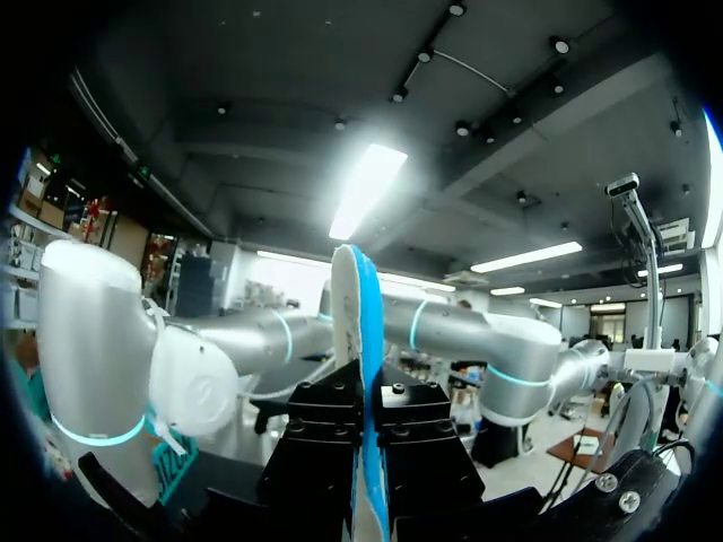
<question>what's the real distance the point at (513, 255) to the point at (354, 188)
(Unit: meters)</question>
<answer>2.76 metres</answer>
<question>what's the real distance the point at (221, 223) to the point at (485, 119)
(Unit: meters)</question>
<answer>4.65 metres</answer>
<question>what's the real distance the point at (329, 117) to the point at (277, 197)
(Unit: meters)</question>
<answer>1.83 metres</answer>
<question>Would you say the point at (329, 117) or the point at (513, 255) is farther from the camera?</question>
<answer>the point at (513, 255)</answer>
